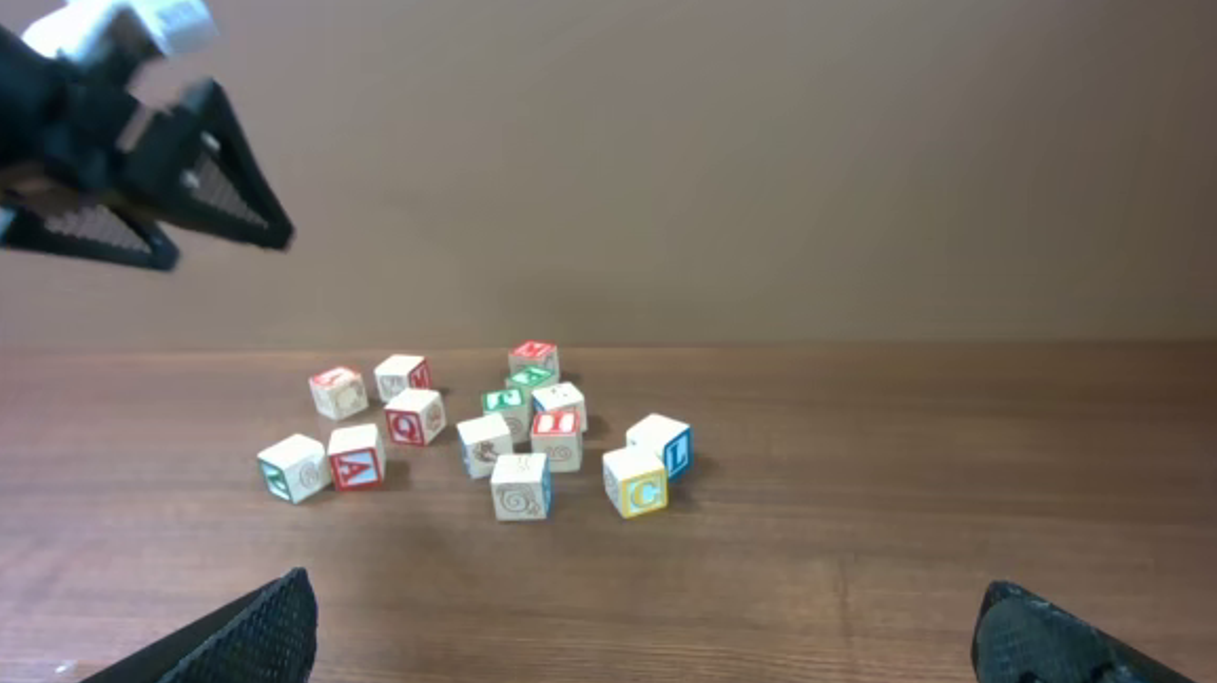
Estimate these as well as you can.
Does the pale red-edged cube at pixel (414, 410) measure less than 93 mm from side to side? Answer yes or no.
yes
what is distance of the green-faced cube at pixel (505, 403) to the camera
48.4 cm
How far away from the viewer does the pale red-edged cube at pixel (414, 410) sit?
48.7 cm
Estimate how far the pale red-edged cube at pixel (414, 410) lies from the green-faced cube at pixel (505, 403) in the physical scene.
6.6 cm
